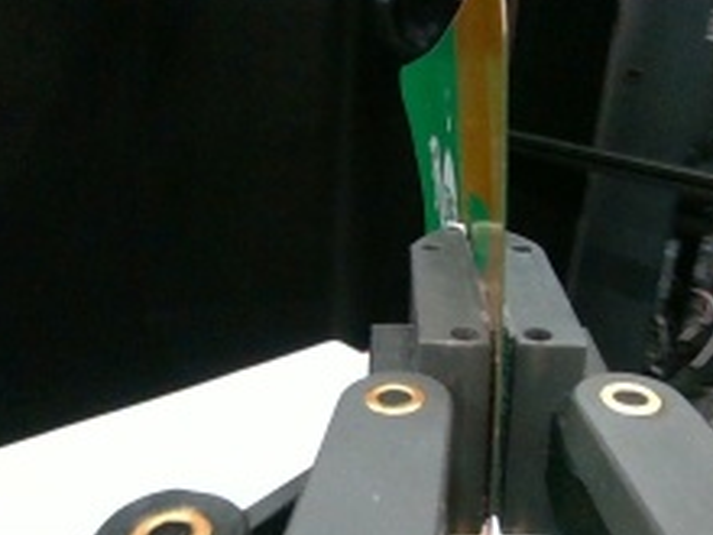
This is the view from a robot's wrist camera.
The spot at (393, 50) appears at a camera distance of 1.432 m.
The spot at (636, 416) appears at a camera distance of 0.068 m.
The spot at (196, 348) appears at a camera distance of 1.407 m.
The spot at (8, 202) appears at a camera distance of 1.145 m.
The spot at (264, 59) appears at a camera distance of 1.314 m.
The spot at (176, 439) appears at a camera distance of 0.559 m.
